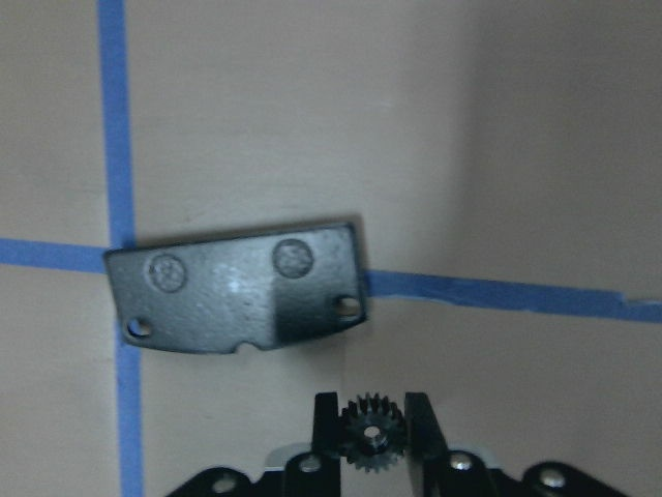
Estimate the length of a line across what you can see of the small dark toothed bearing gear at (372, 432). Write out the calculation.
Real span: about 1.7 cm
Edges: (344, 432), (405, 432)
Span in the image = 405 - 344 = 61 px
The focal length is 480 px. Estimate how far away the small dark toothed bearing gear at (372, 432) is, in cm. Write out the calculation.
Distance from the camera = focal length * real span / span in the image = 480 * 1.7 / 61 = 13.4 cm
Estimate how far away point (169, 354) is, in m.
0.184
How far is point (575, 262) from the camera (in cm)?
16.4
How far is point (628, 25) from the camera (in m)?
0.150
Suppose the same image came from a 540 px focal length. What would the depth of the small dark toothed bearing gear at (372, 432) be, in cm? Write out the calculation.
Distance from the camera = focal length * real span / span in the image = 540 * 1.7 / 61 = 15.0 cm
